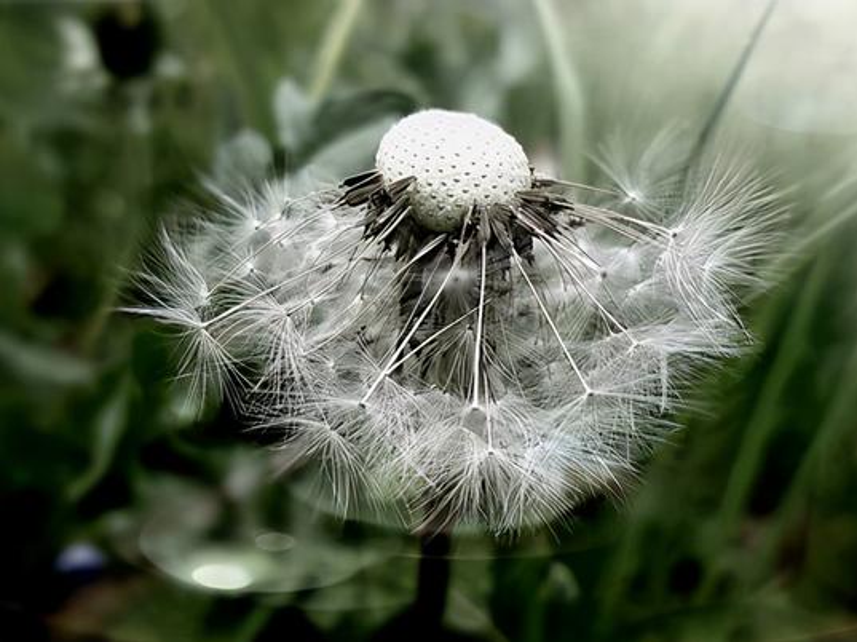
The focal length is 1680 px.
Looking at the dimpled white receptacle at (452, 165), how wide is it (millimetres)?
For the dimpled white receptacle at (452, 165), the width is 11 mm.
